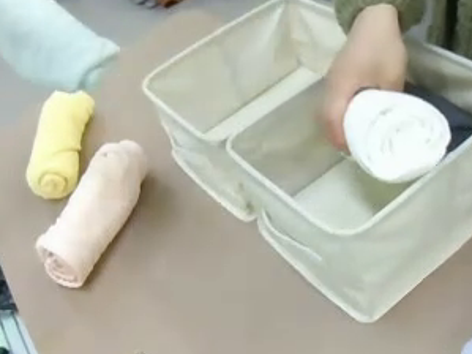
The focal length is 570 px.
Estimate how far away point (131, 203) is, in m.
0.798
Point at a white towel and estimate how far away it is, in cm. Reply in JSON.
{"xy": [397, 131], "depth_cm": 52.6}
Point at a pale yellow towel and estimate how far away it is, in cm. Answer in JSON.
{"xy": [52, 169], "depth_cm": 83.5}
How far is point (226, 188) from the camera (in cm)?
73.3
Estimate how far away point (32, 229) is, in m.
0.848
